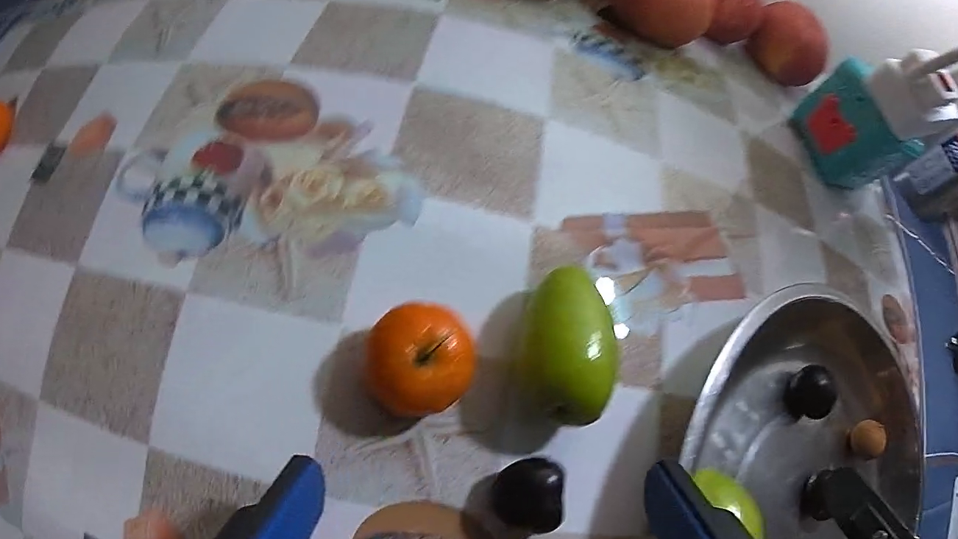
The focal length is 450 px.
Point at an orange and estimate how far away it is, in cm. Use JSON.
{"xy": [421, 352], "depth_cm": 13.6}
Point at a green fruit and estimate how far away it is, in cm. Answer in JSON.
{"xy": [568, 362], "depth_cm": 14.1}
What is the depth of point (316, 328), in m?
0.159
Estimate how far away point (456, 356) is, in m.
0.140
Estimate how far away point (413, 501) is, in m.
0.151
